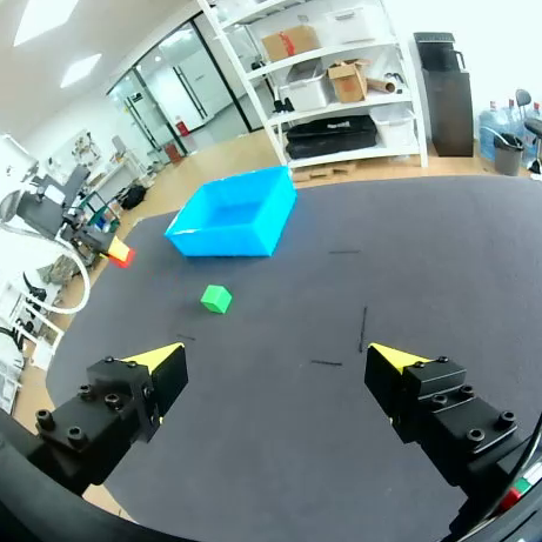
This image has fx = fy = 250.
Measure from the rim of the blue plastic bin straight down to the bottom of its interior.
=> approximately 7.1 cm
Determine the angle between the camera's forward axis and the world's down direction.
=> approximately 46 deg
